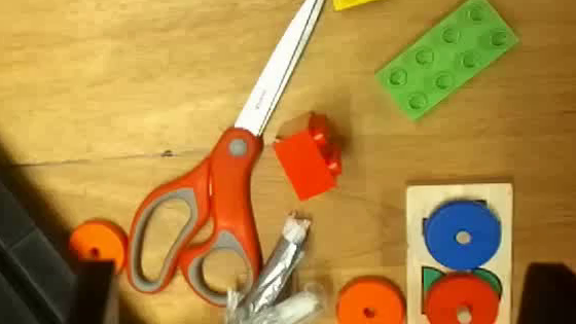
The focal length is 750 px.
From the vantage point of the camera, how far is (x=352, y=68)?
41.6 centimetres

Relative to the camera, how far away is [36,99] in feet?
1.412

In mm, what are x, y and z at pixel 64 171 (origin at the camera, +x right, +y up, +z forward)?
(-133, -5, 437)

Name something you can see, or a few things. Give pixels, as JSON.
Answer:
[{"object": "orange ring", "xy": [371, 308]}]

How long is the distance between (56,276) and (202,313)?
0.090m

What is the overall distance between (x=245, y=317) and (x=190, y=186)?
0.080 meters

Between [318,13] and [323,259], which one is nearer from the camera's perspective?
[318,13]

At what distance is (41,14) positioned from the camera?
16.58 inches

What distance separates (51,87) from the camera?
429 millimetres

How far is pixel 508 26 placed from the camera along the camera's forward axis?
401mm

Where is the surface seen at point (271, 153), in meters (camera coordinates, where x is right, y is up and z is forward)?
(-0.010, 0.005, 0.427)

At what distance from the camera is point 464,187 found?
1.363ft

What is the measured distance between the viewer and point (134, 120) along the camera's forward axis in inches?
16.89

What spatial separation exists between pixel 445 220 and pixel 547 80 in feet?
0.287

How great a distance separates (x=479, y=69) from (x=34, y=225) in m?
0.254

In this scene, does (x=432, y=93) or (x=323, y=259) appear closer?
(x=432, y=93)

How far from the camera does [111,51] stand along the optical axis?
423mm
